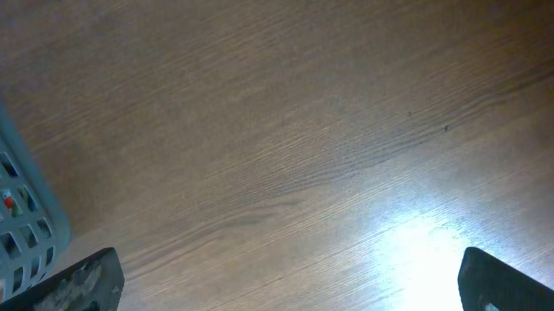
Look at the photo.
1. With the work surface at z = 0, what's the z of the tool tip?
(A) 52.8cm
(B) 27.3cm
B
